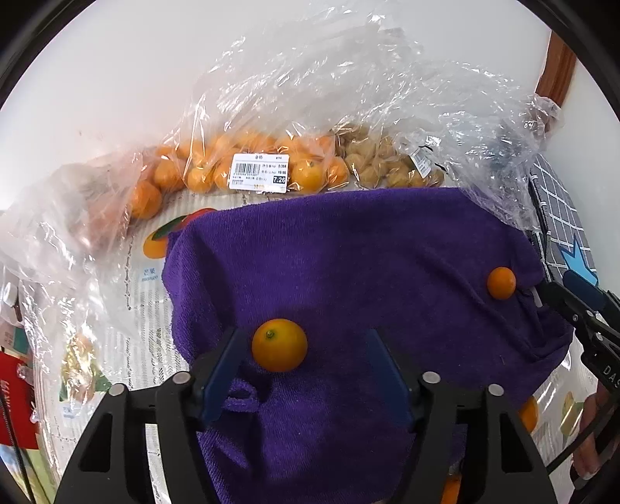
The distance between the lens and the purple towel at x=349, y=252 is 19 centimeters.
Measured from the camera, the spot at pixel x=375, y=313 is 17 centimeters away.
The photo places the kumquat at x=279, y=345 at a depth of 13 centimeters.
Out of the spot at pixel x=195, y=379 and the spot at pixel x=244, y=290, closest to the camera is the spot at pixel x=195, y=379.
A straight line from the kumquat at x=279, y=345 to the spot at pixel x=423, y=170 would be 23 centimeters long.
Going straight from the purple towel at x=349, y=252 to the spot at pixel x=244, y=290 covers 9 centimeters.
